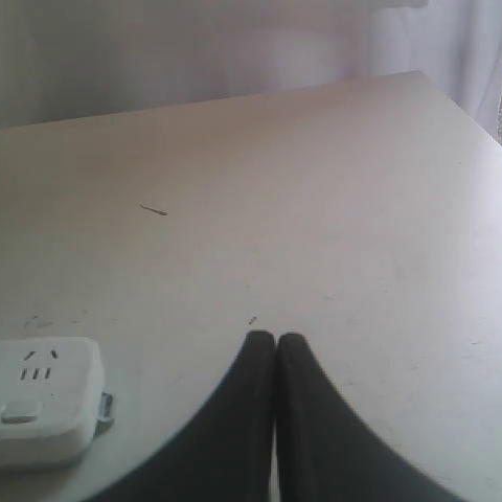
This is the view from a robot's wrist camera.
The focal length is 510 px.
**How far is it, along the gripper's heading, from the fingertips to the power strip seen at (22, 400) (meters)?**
About 0.132m along the axis.

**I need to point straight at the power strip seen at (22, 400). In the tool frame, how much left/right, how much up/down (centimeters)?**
To line the gripper up with the power strip seen at (22, 400) in its own frame, it should move 13.5cm to the left and 11.2cm down.

